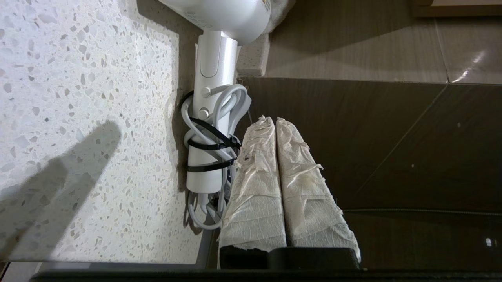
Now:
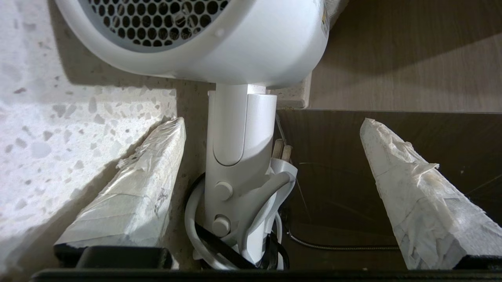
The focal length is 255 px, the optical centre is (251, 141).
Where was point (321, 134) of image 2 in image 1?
[276, 101]
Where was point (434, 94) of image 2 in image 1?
[351, 69]
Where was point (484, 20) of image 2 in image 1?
[386, 21]
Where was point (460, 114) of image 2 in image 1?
[366, 82]
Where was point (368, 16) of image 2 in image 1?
[311, 12]
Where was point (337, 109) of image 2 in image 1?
[285, 77]
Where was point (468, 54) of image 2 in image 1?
[374, 43]
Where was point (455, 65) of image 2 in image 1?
[366, 49]
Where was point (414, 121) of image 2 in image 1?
[339, 88]
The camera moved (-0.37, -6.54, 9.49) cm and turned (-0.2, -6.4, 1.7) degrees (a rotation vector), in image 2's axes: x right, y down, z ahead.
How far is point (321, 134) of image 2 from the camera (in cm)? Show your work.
In image 1: (276, 101)
Lens distortion: small
Corrected for the turn = (276, 101) rotated by (0.2, 6.4, -1.7) degrees = (304, 98)
Parallax in y = 98 − 134 = -36 px
Pixels from centre = 98 − 141 = -43 px
Depth = (focal length × move down − pixels from centre × move ahead) / parallax = (255 × (-6.54) − (-43) × 9.49) / (-36) = (-1667.7 − (-408.07)) / (-36) = -1259.63 / (-36) = 35.0 cm
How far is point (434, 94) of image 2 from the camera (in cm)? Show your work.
In image 1: (351, 69)
Lens distortion: small
Corrected for the turn = (351, 69) rotated by (0.2, 6.4, -1.7) degrees = (383, 61)
Parallax in x = 383 − 434 = -51 px
Pixels from centre = 383 − 251 = 132 px
Depth = (focal length × move right − pixels from centre × move ahead) / parallax = (255 × (-0.37) − 132 × 9.49) / (-51) = (-94.35 − 1252.68) / (-51) = -1347.03 / (-51) = 26.4 cm
